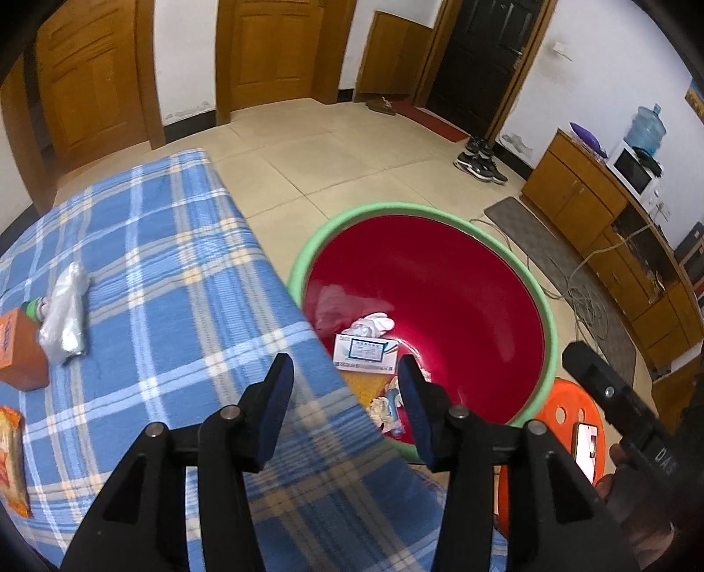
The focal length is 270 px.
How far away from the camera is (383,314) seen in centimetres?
43.3

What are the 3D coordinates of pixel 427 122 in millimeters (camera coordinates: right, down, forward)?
(671, -1447, 1931)

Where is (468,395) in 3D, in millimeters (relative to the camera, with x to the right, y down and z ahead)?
(150, 131, 298)

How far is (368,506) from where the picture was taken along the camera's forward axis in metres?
0.109

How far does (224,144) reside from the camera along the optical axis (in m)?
1.244

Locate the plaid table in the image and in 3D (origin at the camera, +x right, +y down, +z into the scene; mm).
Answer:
(176, 264), at (-125, -19, 167)

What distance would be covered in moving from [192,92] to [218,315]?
1699mm

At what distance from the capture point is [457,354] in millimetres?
364

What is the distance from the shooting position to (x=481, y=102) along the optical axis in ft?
5.735

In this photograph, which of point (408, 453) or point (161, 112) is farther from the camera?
point (161, 112)

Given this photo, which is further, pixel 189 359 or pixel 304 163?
pixel 304 163

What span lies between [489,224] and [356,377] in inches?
47.20

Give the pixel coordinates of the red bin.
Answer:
(546, 326)

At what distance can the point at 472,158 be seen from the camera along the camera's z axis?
146.7 centimetres

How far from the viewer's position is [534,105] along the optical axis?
1.334 meters

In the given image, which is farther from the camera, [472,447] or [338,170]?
[338,170]

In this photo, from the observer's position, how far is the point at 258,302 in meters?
0.165

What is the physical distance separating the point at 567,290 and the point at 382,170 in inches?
46.48

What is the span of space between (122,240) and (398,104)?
2.659 meters
